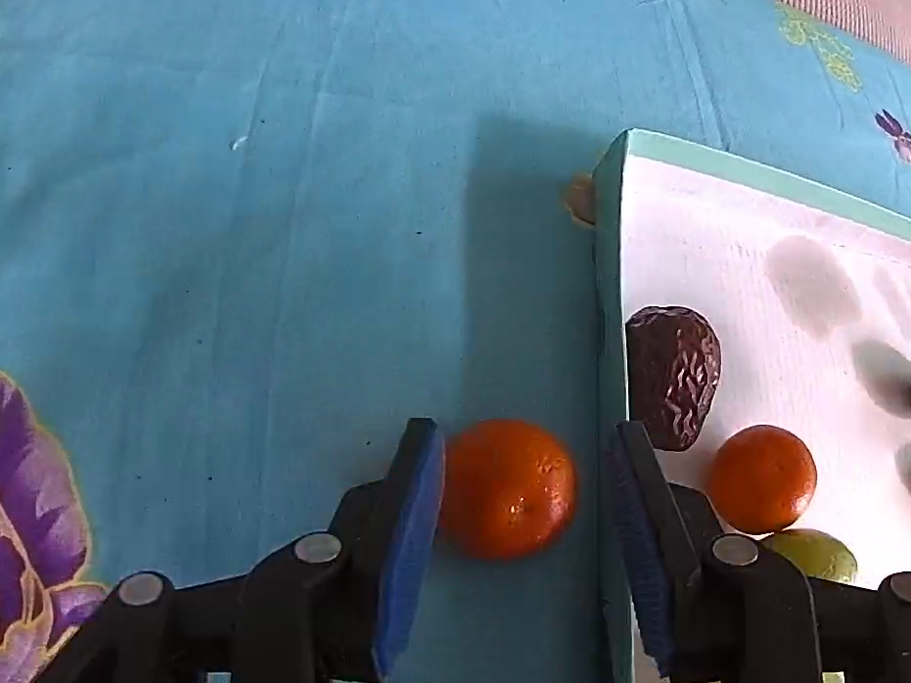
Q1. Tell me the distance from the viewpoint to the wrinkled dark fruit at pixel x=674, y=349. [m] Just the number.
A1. 0.175

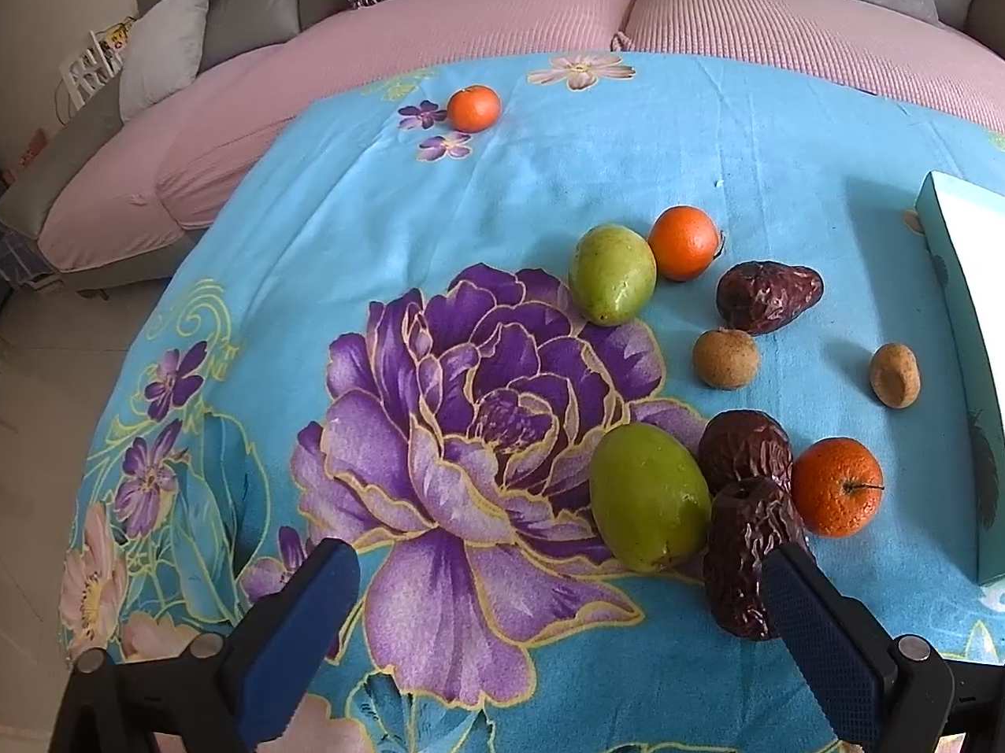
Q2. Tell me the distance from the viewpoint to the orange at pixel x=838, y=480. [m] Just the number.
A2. 0.143

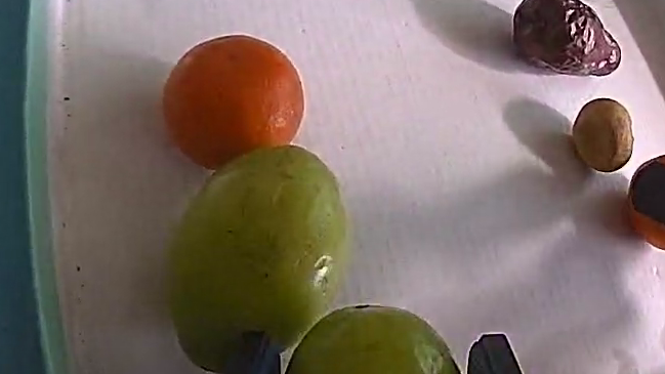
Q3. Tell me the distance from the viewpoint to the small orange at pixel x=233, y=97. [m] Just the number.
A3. 0.149

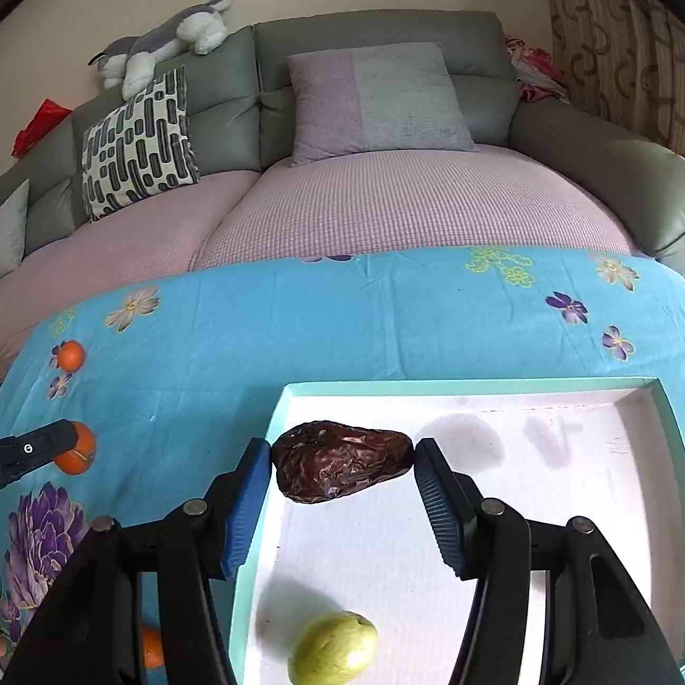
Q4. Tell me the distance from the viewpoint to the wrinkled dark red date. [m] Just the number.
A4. 0.112

